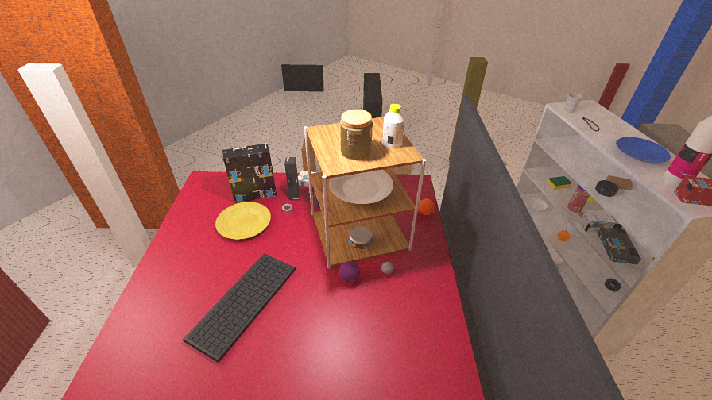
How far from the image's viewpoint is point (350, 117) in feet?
3.337

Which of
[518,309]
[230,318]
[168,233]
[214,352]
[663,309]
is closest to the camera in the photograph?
[518,309]

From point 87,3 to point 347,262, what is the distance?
1.684m

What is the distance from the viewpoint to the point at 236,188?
56.89 inches

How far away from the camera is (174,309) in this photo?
1.123m

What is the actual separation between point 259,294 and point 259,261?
0.128m

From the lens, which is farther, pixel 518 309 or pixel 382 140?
pixel 382 140

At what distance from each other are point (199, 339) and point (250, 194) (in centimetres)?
60.7

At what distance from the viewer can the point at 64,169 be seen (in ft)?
7.527

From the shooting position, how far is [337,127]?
1.202 meters

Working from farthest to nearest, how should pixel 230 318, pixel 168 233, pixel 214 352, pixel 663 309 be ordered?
pixel 663 309
pixel 168 233
pixel 230 318
pixel 214 352

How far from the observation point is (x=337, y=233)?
1.357m

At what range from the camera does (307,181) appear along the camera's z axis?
1.559 m

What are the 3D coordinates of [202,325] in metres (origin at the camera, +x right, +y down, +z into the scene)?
(-0.437, 0.356, 1.066)

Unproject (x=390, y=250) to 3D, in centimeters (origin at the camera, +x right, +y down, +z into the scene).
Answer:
(12.0, 17.5, 129.9)

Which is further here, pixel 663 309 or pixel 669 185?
pixel 663 309

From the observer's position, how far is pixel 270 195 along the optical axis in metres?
1.517

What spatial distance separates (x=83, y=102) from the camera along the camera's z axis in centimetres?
200.5

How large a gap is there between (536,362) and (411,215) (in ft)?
2.328

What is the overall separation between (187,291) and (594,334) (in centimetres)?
180.0

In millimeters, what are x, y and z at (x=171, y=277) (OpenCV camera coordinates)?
(-597, 250, 1211)

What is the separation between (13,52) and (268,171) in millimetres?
1523
